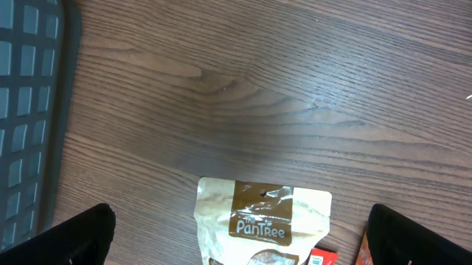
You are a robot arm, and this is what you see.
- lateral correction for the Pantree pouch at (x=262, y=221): Right
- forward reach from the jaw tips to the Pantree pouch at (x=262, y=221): 13 centimetres
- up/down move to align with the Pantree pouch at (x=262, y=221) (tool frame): Down 14 centimetres
